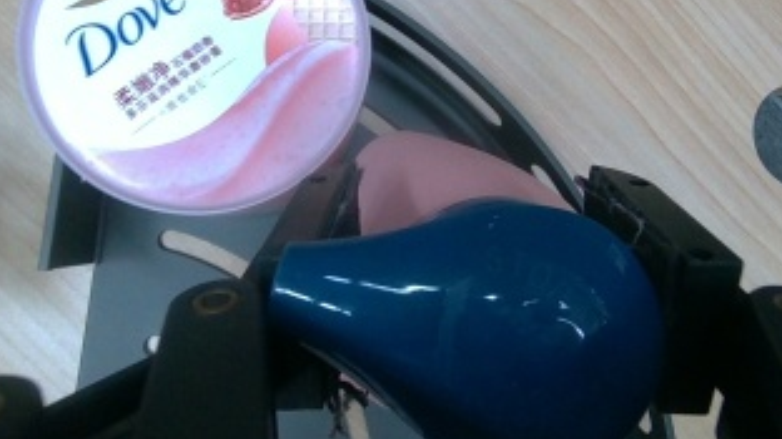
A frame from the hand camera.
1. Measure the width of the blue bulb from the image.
42 mm
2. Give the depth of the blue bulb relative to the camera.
69 mm
